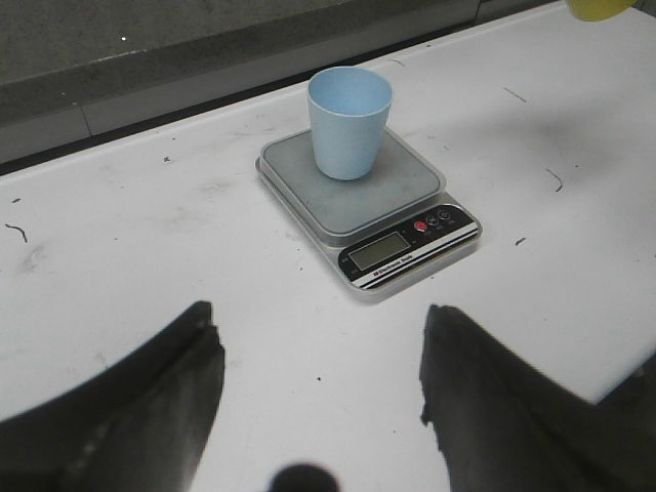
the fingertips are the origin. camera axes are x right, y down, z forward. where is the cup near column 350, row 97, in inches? [0.8, -5.9, 13.7]
